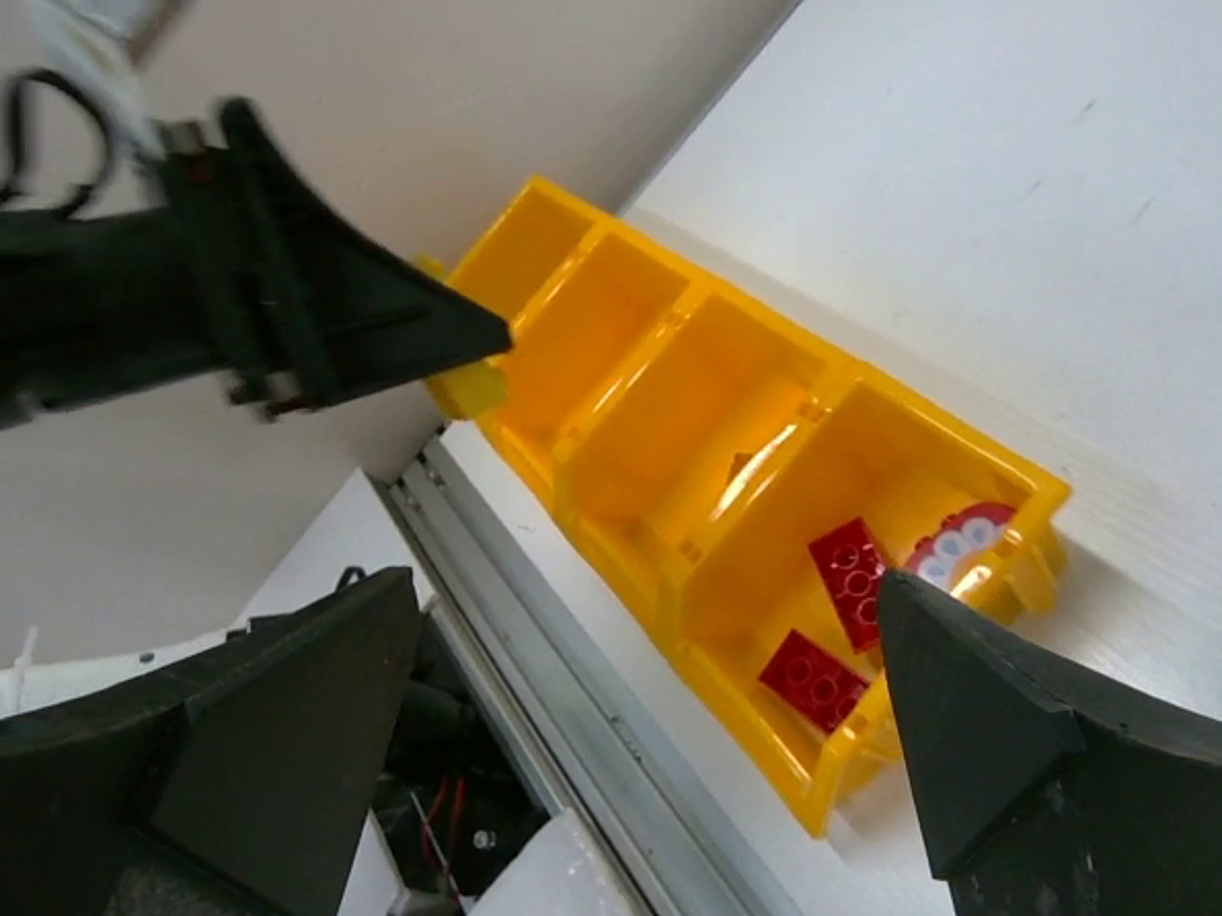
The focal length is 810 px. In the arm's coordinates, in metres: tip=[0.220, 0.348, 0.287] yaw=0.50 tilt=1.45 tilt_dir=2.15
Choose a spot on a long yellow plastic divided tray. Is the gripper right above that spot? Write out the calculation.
Long yellow plastic divided tray: pixel (695, 440)
Where the gripper would land: (1014, 811)
Offset right in the image: about -0.142 m
Offset up in the image: about 0.230 m
Image right, in the arm's axes = (cos(yaw), sin(yaw)) = (cos(0.50), sin(0.50)) = (0.878, 0.479)
Image up, in the arm's axes = (-sin(yaw), cos(yaw)) = (-0.479, 0.878)
Move = offset right * image right + offset up * image up = -0.142 * (0.878, 0.479) + 0.230 * (-0.479, 0.878) = (-0.235, 0.134) m
New position = tip + move = (0.220, 0.348) + (-0.235, 0.134) = (-0.015, 0.482) m
Length of the move = sqrt((-0.235)^2 + 0.134^2) = 0.271 m
Lined up (within 0.02 m)? 0.271 >= 0.02, so no
